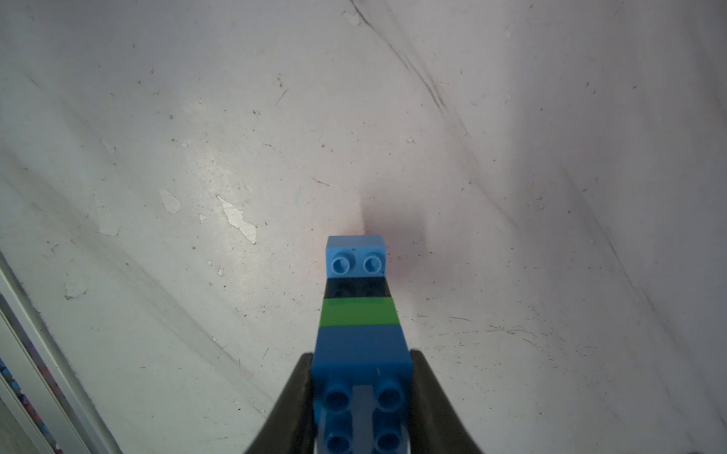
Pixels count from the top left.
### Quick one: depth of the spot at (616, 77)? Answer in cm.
About 16.6 centimeters.

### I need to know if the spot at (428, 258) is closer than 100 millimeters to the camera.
No.

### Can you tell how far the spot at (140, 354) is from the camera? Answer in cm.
Depth: 20.6 centimeters.

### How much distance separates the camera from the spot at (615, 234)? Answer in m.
I'd estimate 0.197 meters.

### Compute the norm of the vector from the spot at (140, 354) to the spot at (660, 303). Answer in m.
I get 0.435 meters.

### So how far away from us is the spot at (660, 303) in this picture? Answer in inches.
Close to 8.5 inches.

